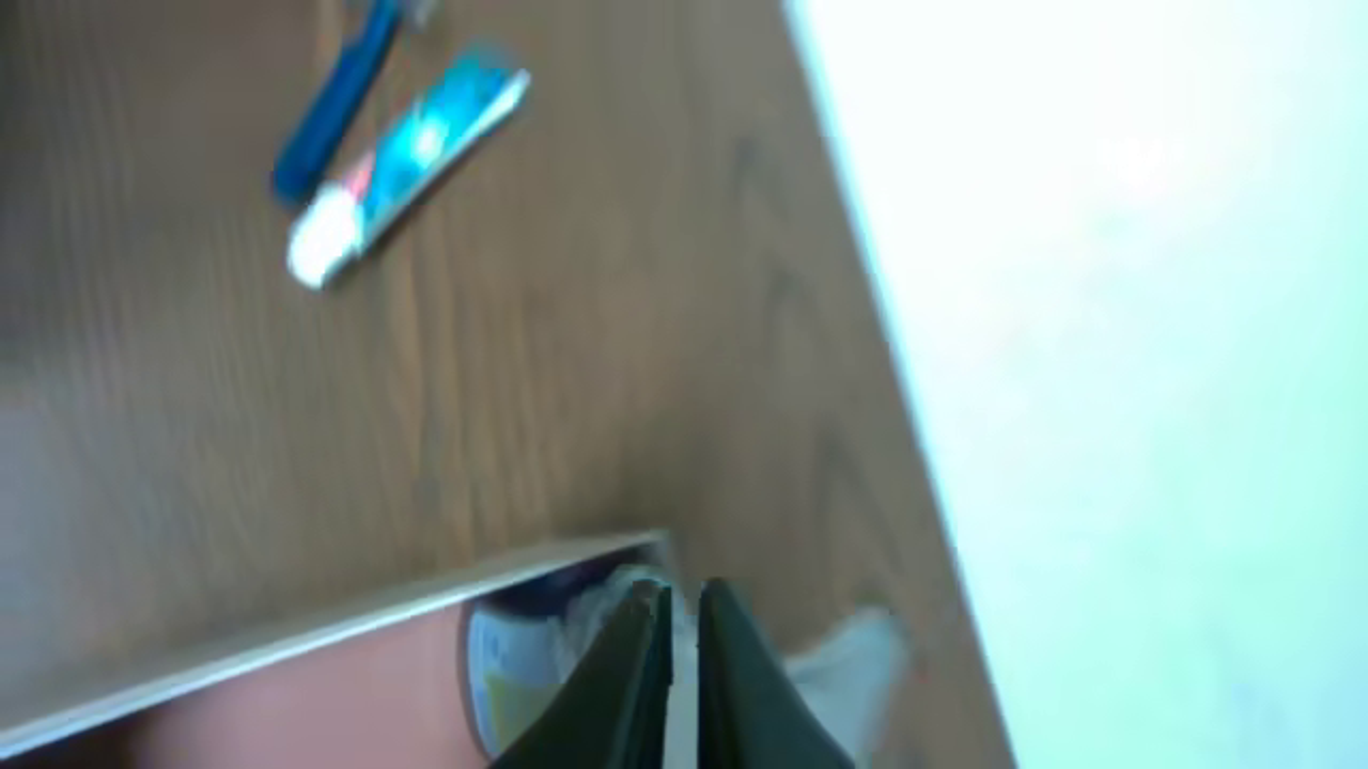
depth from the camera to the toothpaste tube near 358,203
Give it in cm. 26.8 cm.
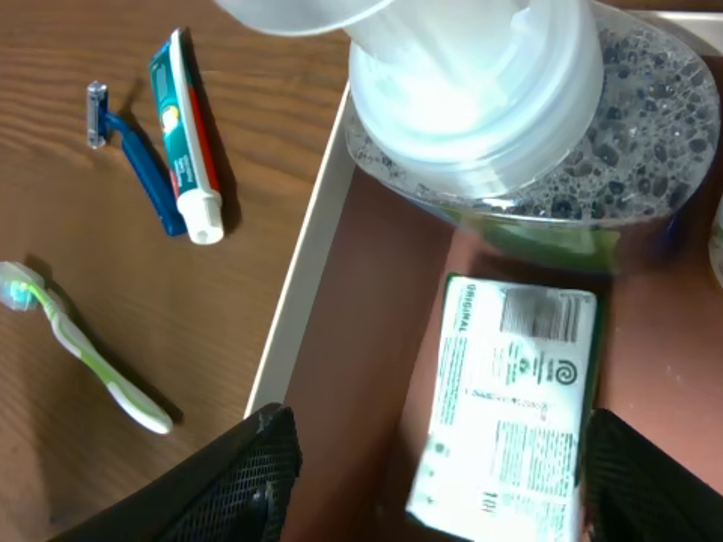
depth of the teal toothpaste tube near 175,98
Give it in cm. 27.3 cm.
